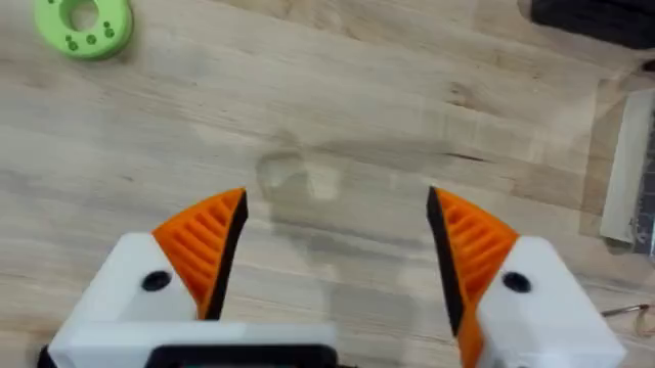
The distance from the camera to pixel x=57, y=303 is 41.4 centimeters.
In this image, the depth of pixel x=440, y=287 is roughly 46.0 centimeters.
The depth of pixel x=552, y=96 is 46.2 centimeters.
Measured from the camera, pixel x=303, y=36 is 42.7 centimeters away.
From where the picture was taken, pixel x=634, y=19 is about 41.3 centimeters away.
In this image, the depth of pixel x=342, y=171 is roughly 44.0 centimeters.
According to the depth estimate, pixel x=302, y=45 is 42.7 centimeters from the camera.
